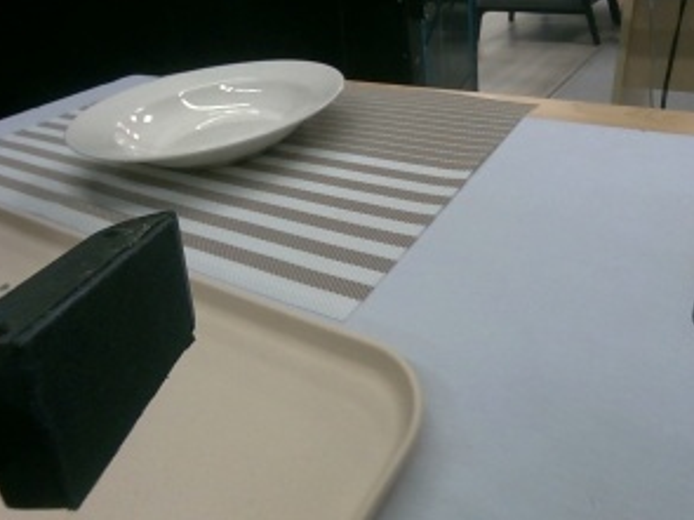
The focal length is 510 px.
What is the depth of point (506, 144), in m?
0.369
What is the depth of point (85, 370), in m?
0.064
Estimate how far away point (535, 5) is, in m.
3.079
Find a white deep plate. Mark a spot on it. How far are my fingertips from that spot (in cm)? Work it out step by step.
Where the fingertips would meet: pixel (446, 267), depth ≈ 11.2 cm
White deep plate: pixel (201, 116), depth ≈ 45.5 cm
Ahead = object depth - fingertip depth = 45.5 - 11.2 = 34.3 cm
Right of the fingertips ≈ -19.2 cm
Down from the fingertips ≈ -11.4 cm
Distance = √(ahead² + right² + down²) = √(34.3² + (-19.2)² + (-11.4)²) = 40.9 cm
